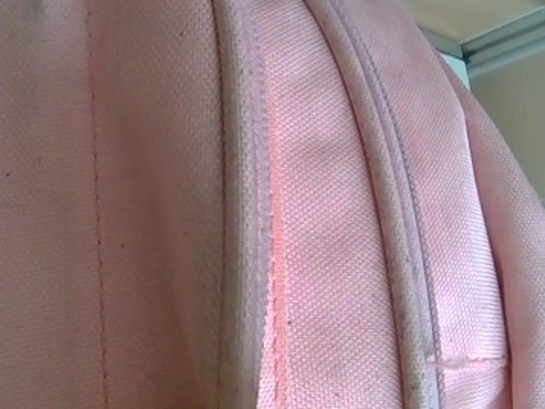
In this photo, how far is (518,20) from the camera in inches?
32.56

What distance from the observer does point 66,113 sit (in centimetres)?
10.6

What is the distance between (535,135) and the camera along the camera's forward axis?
84.1 cm

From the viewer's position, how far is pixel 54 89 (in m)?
0.106

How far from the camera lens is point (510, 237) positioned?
148 mm

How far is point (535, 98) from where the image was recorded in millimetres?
844

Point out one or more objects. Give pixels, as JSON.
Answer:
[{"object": "student bag", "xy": [113, 161]}]
